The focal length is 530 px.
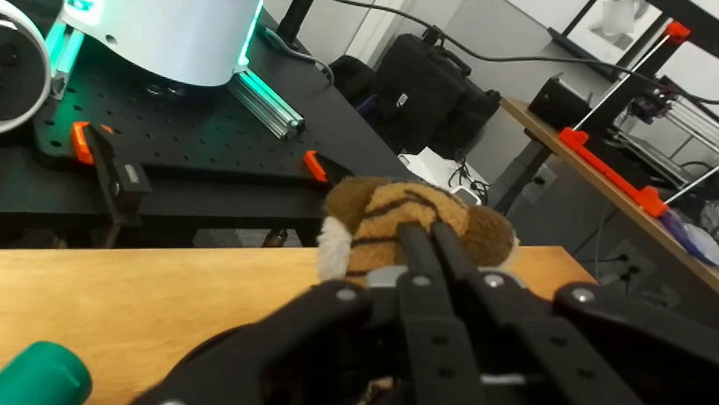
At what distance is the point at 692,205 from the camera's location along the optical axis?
4.506ft

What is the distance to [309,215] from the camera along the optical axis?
0.488m

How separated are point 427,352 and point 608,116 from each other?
1.562 metres

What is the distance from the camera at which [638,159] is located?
149.6 cm

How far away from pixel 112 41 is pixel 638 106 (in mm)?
1409

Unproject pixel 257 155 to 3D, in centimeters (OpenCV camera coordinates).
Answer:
(-9.6, -4.4, 49.7)

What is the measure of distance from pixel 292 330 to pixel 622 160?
1436mm

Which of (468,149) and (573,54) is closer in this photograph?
(573,54)

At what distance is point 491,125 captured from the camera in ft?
7.493

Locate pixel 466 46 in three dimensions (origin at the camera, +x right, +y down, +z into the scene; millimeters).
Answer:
(475, -696, 2415)

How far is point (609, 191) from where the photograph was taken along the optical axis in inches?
52.37

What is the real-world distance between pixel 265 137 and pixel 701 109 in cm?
141.8

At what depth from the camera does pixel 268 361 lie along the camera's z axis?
9.6 cm

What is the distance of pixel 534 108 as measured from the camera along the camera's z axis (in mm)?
1539

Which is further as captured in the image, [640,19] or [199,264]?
[640,19]

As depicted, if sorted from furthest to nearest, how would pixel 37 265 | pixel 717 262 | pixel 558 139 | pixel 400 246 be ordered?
pixel 558 139 → pixel 717 262 → pixel 37 265 → pixel 400 246

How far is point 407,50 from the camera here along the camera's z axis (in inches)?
87.02

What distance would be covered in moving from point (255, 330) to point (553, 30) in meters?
2.263

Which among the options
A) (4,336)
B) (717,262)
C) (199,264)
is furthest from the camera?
(717,262)

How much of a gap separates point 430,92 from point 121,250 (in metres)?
1.916

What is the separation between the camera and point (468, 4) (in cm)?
241.5

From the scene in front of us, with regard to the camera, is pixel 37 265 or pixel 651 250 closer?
pixel 37 265

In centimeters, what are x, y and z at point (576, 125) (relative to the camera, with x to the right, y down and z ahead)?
(58.3, -20.8, 148.5)
